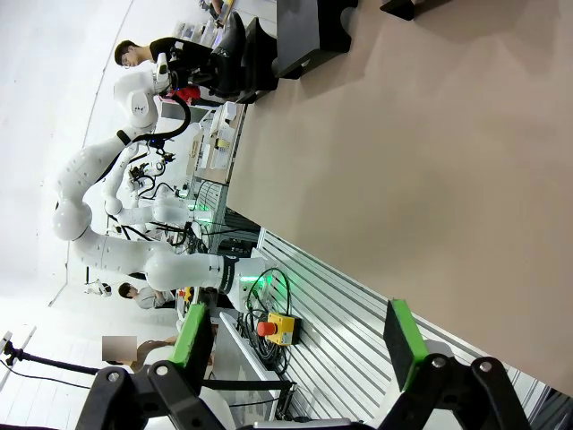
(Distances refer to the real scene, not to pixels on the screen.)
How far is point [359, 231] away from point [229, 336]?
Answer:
They're about 874 mm apart.
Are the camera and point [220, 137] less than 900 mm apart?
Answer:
No.
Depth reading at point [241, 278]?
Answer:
1022 mm, roughly.
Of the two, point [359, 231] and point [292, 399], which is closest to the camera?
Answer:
Point [359, 231] is nearer.
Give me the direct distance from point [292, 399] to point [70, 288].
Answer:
~4905 mm
